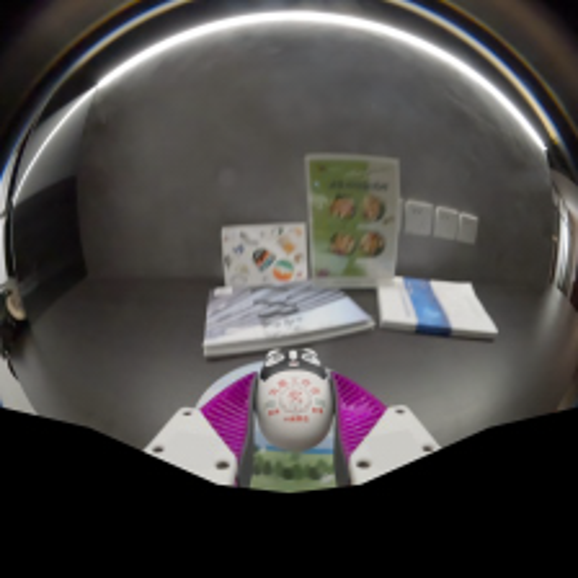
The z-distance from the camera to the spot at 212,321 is 40.8 cm.
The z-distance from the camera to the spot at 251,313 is 43.5 cm.
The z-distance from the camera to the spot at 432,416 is 21.4 cm.
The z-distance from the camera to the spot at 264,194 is 53.3 cm.
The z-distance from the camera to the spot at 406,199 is 51.3 cm.
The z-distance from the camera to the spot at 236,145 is 47.9 cm.
